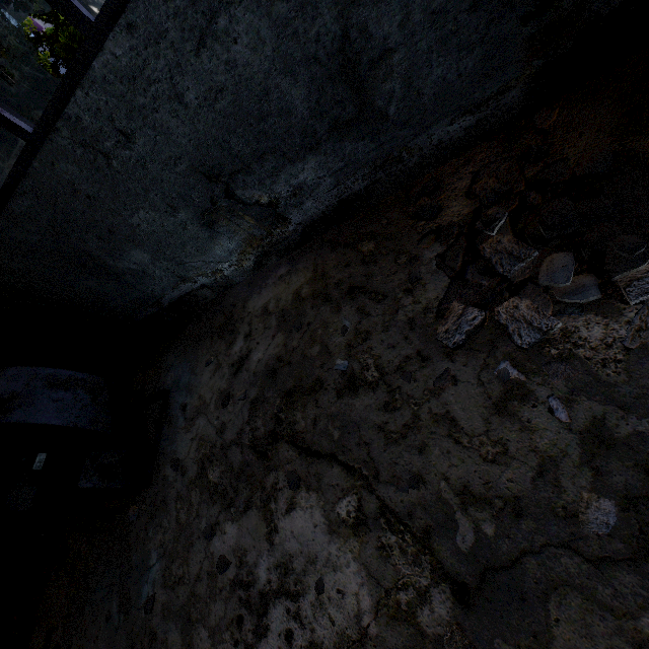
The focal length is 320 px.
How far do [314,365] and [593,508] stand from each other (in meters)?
2.35

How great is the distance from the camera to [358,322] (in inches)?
129

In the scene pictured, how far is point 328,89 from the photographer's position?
2783 mm

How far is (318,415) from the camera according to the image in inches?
123

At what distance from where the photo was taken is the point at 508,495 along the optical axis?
202 centimetres

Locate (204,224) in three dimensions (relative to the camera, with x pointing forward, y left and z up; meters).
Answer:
(4.02, 1.49, 1.24)

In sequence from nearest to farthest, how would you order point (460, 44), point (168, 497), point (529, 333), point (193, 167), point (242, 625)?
point (529, 333), point (460, 44), point (242, 625), point (193, 167), point (168, 497)

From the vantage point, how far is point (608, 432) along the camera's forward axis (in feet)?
6.08

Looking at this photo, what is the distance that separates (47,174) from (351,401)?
389 centimetres

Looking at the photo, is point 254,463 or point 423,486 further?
point 254,463

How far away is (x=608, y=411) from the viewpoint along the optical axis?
189 centimetres

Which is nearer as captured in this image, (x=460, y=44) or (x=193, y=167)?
(x=460, y=44)

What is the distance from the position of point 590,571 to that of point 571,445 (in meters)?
0.62

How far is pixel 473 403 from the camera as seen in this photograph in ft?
7.70

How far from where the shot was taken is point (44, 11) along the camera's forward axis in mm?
24562

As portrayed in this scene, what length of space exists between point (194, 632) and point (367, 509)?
2.18 metres

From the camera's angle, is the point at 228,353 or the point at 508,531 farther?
the point at 228,353

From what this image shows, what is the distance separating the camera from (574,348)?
211 centimetres

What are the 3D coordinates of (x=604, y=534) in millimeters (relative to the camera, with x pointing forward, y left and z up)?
(1708, -1476, -1108)

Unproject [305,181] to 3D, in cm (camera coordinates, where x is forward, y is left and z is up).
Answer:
(354, 20, 156)

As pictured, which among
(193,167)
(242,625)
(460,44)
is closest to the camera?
(460,44)

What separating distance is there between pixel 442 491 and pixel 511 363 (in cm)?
101

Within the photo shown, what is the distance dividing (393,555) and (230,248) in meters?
3.82
